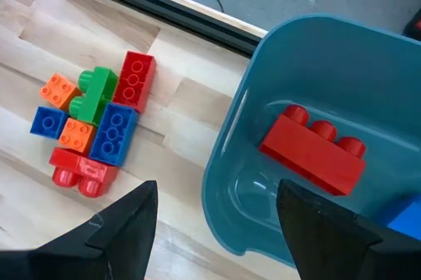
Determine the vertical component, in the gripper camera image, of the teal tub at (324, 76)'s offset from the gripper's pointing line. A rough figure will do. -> 30 millimeters up
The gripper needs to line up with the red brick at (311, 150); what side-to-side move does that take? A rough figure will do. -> 100 millimeters right
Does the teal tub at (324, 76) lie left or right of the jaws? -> Right
